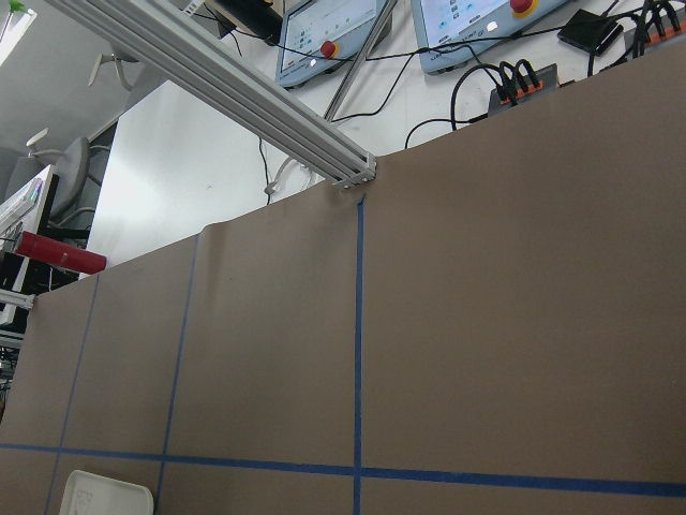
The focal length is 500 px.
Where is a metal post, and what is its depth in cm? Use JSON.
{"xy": [151, 29], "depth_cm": 45.4}
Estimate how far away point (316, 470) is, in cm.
59.9
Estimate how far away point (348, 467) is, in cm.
57.1
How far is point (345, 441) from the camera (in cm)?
58.5
